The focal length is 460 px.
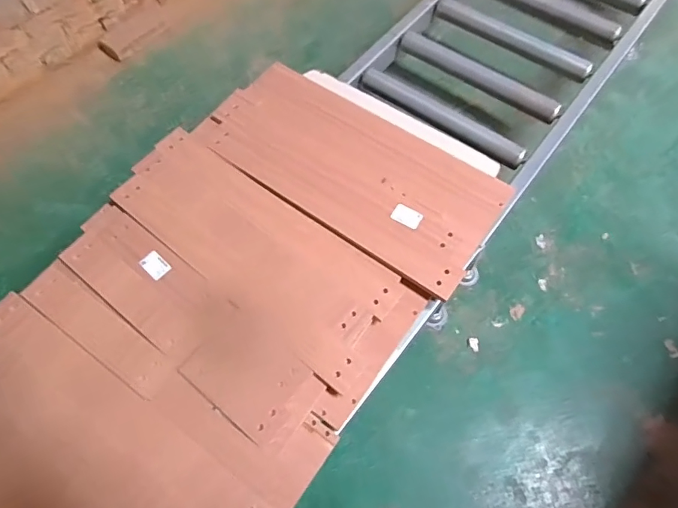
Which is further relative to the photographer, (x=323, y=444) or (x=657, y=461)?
(x=657, y=461)

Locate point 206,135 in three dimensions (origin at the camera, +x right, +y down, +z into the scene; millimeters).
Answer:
(-328, -296, 1148)

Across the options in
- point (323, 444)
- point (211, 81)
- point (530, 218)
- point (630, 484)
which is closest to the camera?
point (323, 444)

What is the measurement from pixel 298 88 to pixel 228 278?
0.56 m

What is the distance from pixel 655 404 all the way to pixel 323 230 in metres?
1.05

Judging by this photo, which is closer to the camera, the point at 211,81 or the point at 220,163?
the point at 220,163

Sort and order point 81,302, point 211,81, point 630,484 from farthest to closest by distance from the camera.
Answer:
point 211,81 > point 630,484 > point 81,302

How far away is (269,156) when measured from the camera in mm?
1111

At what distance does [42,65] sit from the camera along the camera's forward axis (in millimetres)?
1669

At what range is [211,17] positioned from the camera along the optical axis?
6.804ft

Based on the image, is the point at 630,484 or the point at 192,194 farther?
the point at 630,484

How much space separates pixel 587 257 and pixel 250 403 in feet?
3.69

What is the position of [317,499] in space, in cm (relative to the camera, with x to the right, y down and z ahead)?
(-5.3, 60.0, 112.7)

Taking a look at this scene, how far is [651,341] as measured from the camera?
1.32 meters

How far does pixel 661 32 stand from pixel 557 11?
2.746 ft

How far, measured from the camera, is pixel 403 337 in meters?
0.95

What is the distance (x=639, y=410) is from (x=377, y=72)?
3.926 feet

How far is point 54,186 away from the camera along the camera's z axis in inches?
59.48

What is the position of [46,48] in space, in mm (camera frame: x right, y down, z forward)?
(-1051, -737, 1658)

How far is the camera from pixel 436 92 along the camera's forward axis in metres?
1.67

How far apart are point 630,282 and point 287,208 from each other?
42.60 inches

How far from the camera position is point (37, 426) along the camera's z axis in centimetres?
84.6

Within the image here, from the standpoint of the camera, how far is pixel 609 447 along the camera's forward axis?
3.962 ft
